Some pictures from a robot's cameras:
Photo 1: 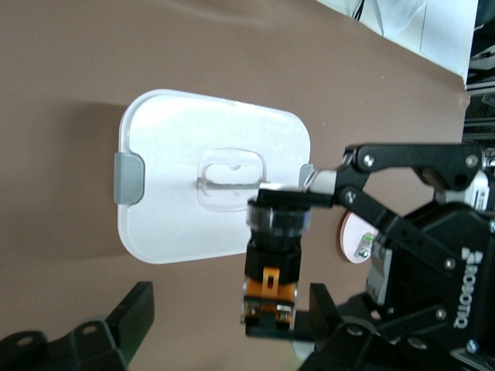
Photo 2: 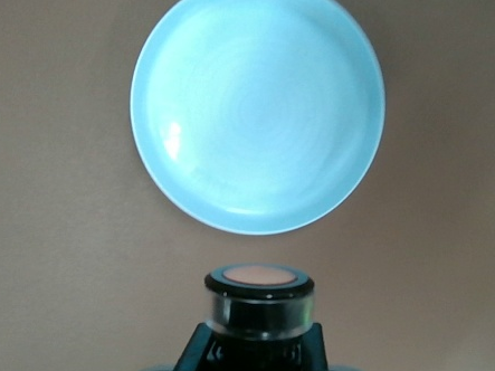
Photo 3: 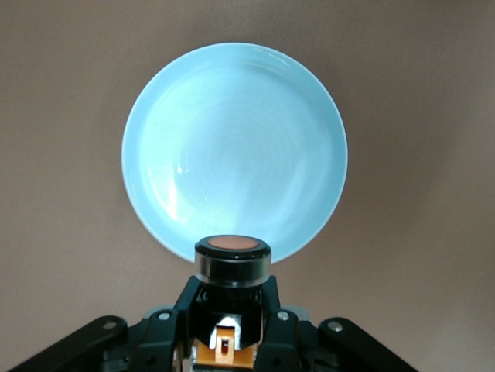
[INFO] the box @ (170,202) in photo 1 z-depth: 16 inches
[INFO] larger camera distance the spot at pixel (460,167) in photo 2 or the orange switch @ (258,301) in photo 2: the spot at pixel (460,167) in photo 2
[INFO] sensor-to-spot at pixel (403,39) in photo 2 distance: 13 inches
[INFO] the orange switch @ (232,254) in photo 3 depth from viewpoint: 5 inches
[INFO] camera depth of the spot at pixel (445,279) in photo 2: 15 inches
